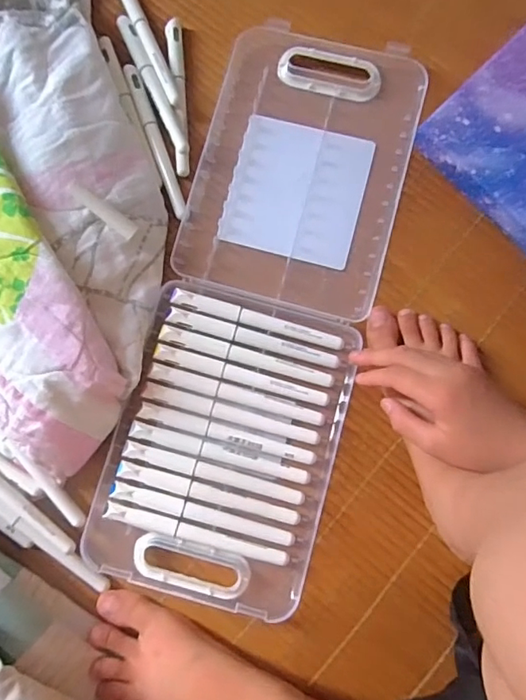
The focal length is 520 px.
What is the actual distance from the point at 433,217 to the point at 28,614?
16.11 inches

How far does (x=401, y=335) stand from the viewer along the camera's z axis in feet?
1.291

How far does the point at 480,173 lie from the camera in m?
0.379

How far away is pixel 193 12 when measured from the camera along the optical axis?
1.448 ft

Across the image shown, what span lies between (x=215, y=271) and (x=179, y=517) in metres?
0.185

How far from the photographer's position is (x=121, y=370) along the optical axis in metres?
0.367

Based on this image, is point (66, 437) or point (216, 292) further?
point (216, 292)

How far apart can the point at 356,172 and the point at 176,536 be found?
0.308m

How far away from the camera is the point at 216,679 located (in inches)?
13.05

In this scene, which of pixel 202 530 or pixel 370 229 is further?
pixel 370 229

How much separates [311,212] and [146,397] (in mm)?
193

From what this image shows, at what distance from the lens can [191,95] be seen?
0.425 m

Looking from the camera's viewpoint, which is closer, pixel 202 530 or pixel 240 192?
pixel 202 530

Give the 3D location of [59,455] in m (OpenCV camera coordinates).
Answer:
(-0.140, 0.073, 0.360)

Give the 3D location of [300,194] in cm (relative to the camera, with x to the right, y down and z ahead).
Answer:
(3.0, -12.4, 41.5)

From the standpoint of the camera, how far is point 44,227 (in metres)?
0.360

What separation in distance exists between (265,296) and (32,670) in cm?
29.6

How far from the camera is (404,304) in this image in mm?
402

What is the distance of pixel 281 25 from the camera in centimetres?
41.9

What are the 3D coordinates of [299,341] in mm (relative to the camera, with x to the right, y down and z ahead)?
(28, -6, 392)

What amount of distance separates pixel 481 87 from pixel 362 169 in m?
0.100
